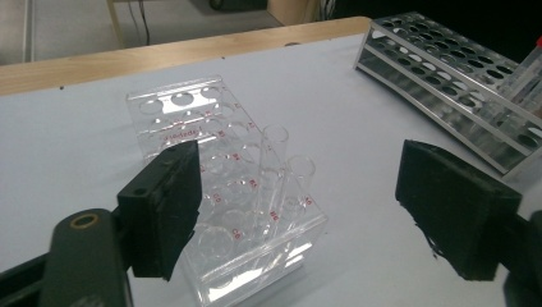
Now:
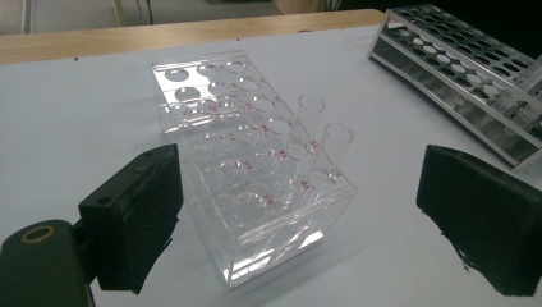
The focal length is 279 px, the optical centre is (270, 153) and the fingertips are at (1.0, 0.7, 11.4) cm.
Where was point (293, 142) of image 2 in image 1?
[264, 171]
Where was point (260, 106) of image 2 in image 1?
[234, 133]
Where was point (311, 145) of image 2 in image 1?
[282, 172]
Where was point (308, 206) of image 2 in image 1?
[276, 239]
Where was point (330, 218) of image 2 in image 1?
[306, 244]
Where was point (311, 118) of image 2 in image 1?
[277, 148]
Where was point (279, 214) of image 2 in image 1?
[247, 247]
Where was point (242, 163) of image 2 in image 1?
[211, 196]
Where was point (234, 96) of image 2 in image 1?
[208, 124]
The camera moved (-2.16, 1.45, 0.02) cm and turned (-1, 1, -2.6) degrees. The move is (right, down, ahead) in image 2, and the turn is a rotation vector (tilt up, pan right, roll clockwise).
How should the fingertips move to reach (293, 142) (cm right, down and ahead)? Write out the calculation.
In image 1: (264, 171)
Lens distortion: small
Corrected for the turn = (264, 171) rotated by (1, -1, 2.6) degrees = (258, 166)
Parallax in x = 258 - 293 = -35 px
Pixels from centre = 258 - 270 = -12 px
Depth = (focal length * move right - pixels from centre * move ahead) / parallax = (279 * (-2.16) - (-12) * 0.02) / (-35) = (-602.64 - (-0.24)) / (-35) = -602.4 / (-35) = 17.2 cm
Right of the camera = (x - centre x) * depth / focal length = (293 - 270) * 17.2 / 279 = 1.4 cm
Down from the camera = (y - centre y) * depth / focal length = (142 - 153) * 17.2 / 279 = -0.7 cm
From the fingertips = (right, down, depth) - fingertips = (1.4, -0.7, 17.2) - (1.0, 0.7, 11.4) = (0.4, -1.4, 5.8) cm
Between the fingers? no
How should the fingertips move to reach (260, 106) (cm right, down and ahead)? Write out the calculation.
In image 1: (234, 133)
Lens distortion: small
Corrected for the turn = (234, 133) rotated by (1, -1, 2.6) degrees = (230, 126)
Parallax in x = 230 - 260 = -30 px
Pixels from centre = 230 - 270 = -40 px
Depth = (focal length * move right - pixels from centre * move ahead) / parallax = (279 * (-2.16) - (-40) * 0.02) / (-30) = (-602.64 - (-0.8)) / (-30) = -601.84 / (-30) = 20.1 cm
Right of the camera = (x - centre x) * depth / focal length = (260 - 270) * 20.1 / 279 = -0.7 cm
Down from the camera = (y - centre y) * depth / focal length = (106 - 153) * 20.1 / 279 = -3.4 cm
From the fingertips = (right, down, depth) - fingertips = (-0.7, -3.4, 20.1) - (1.0, 0.7, 11.4) = (-1.7, -4.1, 8.7) cm
Between the fingers? no
